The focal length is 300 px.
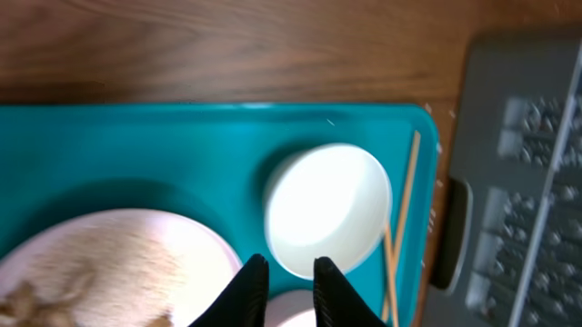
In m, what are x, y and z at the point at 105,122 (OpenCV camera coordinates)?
(-0.129, -0.029, 0.203)

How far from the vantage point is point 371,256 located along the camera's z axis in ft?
1.118

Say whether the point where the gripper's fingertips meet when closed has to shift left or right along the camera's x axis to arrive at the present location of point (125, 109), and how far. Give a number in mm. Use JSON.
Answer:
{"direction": "left", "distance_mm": 111}

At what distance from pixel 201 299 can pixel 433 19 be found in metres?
0.354

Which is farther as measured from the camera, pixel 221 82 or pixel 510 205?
pixel 510 205

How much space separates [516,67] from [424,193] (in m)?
0.155

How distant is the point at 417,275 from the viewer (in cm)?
36.1

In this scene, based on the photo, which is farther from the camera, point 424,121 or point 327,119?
point 424,121

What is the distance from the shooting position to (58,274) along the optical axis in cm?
20.7

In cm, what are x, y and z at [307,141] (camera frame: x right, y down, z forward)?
(1.5, -2.1, 27.4)

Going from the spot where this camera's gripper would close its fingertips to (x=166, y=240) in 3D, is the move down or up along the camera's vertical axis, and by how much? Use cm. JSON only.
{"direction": "down", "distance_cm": 2.7}

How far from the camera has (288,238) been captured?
280 millimetres

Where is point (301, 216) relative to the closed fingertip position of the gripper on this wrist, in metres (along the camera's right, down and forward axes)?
(0.010, 0.017, 0.193)

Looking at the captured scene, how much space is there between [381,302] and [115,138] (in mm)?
344

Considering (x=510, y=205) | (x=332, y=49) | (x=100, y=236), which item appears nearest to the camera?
(x=100, y=236)

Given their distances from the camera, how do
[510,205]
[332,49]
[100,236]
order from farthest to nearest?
[510,205] → [332,49] → [100,236]

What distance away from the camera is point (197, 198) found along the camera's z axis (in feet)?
0.804

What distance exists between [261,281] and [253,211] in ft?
0.628

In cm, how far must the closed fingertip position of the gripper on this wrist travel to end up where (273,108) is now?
16.6

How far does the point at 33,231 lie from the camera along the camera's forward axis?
20.4 centimetres

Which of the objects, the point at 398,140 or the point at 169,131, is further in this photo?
the point at 398,140

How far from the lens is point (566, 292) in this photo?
0.299 meters

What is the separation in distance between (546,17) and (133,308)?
0.553 metres

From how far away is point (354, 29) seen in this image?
0.270m

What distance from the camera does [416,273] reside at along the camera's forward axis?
1.182ft

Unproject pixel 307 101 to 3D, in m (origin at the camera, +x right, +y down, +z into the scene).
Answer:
(0.014, -0.057, 0.268)

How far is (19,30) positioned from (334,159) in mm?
233
